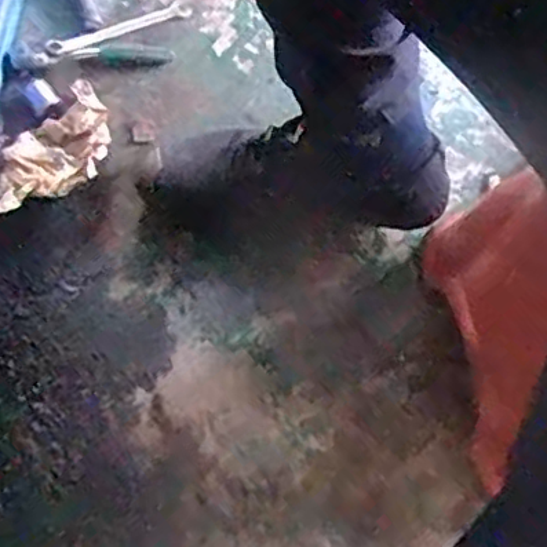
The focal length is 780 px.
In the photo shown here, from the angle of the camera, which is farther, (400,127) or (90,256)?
(90,256)

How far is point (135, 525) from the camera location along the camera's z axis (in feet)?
1.913

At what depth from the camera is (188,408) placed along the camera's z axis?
0.618 meters

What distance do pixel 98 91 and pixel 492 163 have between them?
36.4 cm

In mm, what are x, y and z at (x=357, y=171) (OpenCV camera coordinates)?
(61, -75, 563)

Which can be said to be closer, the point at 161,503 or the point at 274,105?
the point at 161,503

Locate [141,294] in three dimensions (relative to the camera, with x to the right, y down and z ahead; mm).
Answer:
(-106, 15, 632)

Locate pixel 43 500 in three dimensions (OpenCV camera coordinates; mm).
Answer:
(-160, 154, 572)

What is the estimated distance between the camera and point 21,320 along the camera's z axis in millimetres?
597

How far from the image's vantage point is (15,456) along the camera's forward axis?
0.574 m

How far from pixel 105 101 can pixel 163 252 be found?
0.491ft

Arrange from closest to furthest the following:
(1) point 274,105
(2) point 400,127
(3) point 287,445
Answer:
1. (2) point 400,127
2. (3) point 287,445
3. (1) point 274,105

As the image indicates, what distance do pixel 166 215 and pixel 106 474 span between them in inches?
8.02

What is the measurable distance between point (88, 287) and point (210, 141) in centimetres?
16.7

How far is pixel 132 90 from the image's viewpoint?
68.9cm

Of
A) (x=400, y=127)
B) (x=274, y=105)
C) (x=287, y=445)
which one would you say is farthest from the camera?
(x=274, y=105)

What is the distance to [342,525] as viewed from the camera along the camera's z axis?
1.957 ft

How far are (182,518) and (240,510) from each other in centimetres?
4.2

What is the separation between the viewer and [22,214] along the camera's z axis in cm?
61.9

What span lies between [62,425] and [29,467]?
0.115 feet

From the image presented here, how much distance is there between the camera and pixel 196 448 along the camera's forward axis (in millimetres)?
610

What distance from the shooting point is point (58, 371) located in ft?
1.957

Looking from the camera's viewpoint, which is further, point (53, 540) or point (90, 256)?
point (90, 256)
